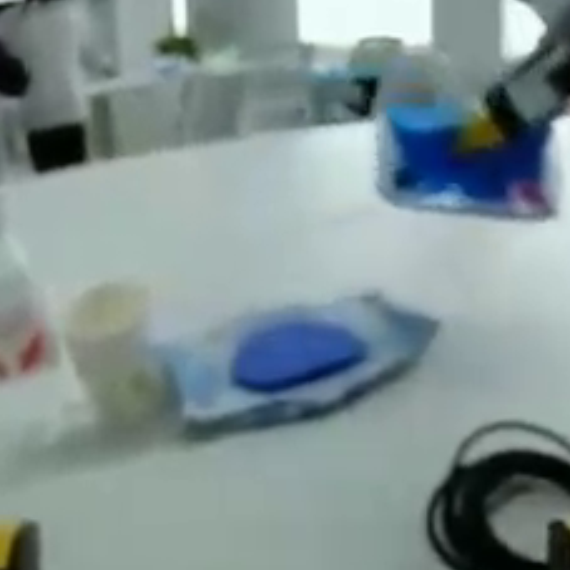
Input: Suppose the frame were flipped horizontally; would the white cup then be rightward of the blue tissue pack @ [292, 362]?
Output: yes
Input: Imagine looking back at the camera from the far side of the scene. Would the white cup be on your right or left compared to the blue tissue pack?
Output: right
